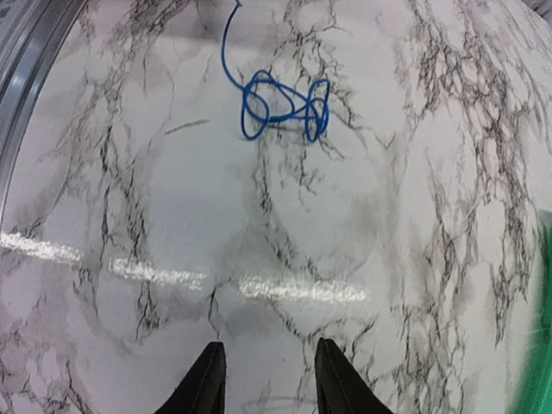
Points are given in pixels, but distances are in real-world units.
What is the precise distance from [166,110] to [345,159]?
0.388 feet

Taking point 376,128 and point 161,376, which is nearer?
point 161,376

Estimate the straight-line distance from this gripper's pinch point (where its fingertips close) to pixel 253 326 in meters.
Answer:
0.067

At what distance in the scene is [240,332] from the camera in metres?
0.156

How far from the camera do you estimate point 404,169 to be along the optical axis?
19.3 cm

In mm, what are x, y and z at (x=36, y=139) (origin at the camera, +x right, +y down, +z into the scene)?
(-158, -45, 157)

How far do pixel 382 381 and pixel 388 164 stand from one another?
14.6cm

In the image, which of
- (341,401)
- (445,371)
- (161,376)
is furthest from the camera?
(445,371)

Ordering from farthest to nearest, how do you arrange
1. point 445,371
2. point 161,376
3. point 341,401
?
point 445,371, point 161,376, point 341,401

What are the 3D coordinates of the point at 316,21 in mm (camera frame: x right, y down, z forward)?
(38, -149, 209)

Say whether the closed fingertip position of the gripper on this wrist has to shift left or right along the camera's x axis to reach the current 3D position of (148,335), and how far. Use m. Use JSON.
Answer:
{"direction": "left", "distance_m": 0.069}

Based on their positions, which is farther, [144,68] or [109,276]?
[144,68]

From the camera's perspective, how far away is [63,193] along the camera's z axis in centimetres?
15.4

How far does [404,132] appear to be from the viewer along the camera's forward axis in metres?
0.199

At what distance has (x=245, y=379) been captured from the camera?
151 mm

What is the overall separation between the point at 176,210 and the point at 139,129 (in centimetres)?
5.7

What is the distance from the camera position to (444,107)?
212 mm

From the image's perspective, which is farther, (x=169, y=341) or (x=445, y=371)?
(x=445, y=371)

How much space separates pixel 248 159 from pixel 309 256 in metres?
0.068

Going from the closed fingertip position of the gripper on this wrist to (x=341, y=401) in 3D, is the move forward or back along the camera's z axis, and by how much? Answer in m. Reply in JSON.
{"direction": "back", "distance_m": 0.028}

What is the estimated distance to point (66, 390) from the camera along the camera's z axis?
0.130 m

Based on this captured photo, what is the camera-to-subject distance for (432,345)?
17.1 cm

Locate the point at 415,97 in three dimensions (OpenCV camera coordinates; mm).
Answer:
(117, -86, 208)

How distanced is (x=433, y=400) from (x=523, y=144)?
0.855 feet

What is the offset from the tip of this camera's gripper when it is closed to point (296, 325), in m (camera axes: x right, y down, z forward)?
(0.015, 0.018, 0.068)

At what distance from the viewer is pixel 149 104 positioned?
174 millimetres

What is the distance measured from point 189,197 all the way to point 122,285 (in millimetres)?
65
